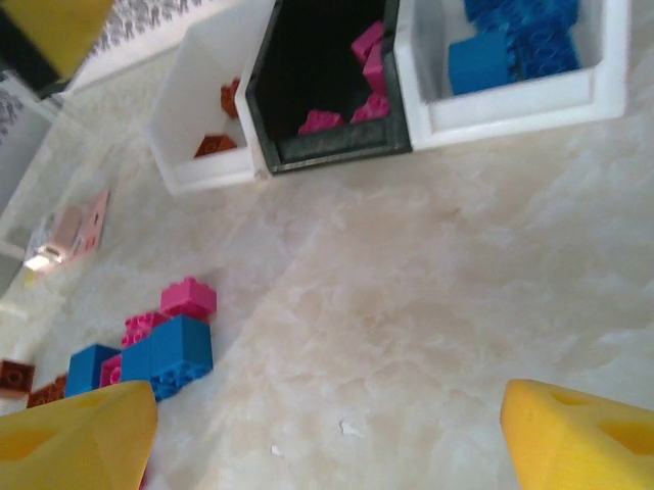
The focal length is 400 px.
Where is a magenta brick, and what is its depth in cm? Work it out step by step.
Position in the image: (191, 298)
Opposite edges: (162, 293), (216, 301)
Apparent span = √((216 - 162)² + (301 - 293)²) = 55 px
Real span ≈ 4.4 cm
Distance from the camera = focal length × real span / apparent span = 400 × 4.4 / 55 = 32.0 cm
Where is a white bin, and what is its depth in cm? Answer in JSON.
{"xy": [591, 92], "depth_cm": 22.2}
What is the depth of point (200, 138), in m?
0.42
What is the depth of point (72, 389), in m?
0.33
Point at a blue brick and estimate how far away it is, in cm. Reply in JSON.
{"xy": [482, 60], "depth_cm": 27.2}
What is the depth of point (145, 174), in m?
0.49
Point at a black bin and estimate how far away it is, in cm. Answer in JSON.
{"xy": [308, 70], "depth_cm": 37.7}
